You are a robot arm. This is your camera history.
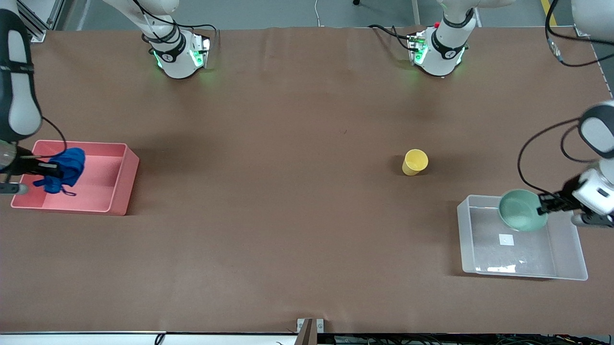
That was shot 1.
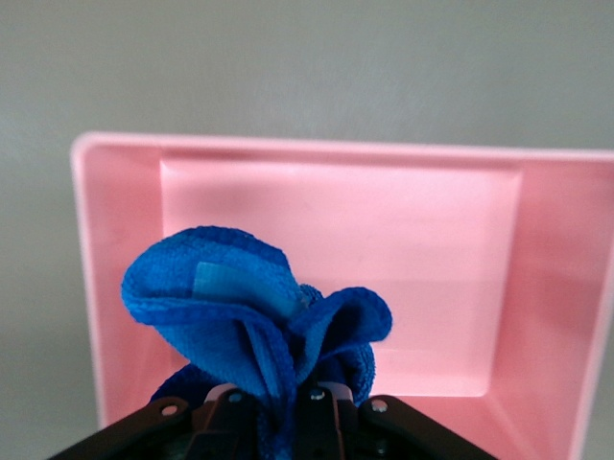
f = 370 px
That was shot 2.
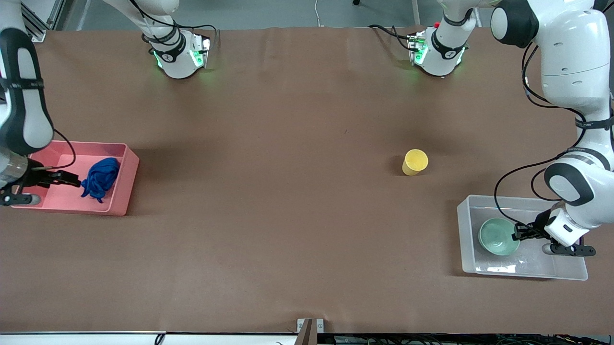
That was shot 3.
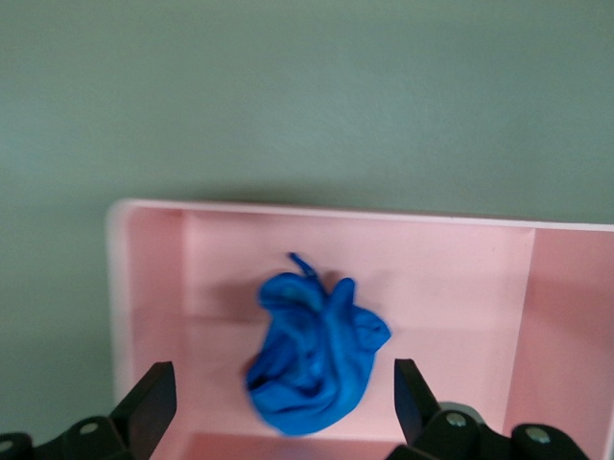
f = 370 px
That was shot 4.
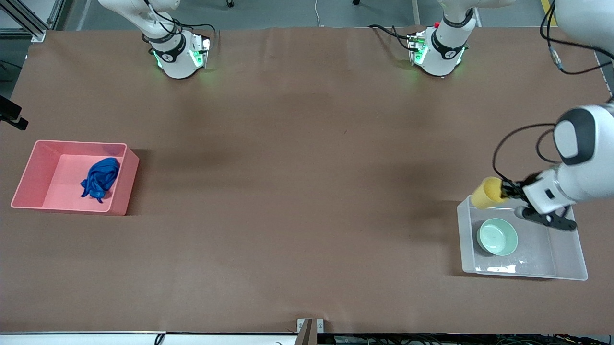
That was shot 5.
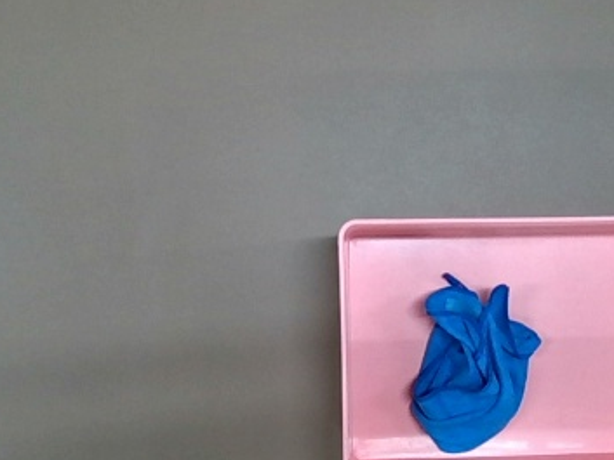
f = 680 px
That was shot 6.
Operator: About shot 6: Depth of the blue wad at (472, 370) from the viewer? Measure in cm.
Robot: 58.6 cm
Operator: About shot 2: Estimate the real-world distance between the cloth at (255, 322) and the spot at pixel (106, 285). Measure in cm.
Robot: 16.8 cm
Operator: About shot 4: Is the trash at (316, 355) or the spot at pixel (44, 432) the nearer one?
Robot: the trash at (316, 355)
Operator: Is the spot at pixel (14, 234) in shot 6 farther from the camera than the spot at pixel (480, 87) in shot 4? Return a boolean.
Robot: true
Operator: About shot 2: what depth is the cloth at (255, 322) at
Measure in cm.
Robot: 12.1 cm
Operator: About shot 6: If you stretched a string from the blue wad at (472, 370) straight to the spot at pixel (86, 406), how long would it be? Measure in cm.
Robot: 36.6 cm
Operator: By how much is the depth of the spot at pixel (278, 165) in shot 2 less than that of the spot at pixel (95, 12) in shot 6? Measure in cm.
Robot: 35.6 cm
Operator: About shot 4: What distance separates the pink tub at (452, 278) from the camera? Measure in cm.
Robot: 32.0 cm
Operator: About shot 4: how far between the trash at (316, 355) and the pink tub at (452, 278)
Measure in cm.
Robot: 13.4 cm
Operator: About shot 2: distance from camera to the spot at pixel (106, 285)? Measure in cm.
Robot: 24.2 cm
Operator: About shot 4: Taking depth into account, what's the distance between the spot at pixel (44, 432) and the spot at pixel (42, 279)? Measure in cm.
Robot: 15.0 cm
